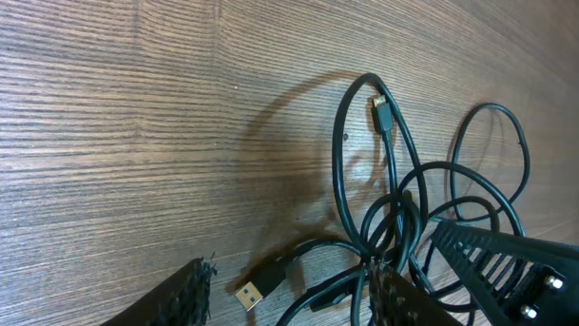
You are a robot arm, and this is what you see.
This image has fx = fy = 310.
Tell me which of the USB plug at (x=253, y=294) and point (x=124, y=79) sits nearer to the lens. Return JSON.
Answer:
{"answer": "point (x=124, y=79)"}
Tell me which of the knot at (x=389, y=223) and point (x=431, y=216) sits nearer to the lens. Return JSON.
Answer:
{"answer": "knot at (x=389, y=223)"}
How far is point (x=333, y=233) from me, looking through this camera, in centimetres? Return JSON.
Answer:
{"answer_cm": 22.6}
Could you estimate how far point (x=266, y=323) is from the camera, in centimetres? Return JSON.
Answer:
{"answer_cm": 20.0}
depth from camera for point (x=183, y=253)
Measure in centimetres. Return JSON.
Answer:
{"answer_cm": 16.3}
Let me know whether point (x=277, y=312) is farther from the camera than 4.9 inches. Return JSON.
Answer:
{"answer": true}
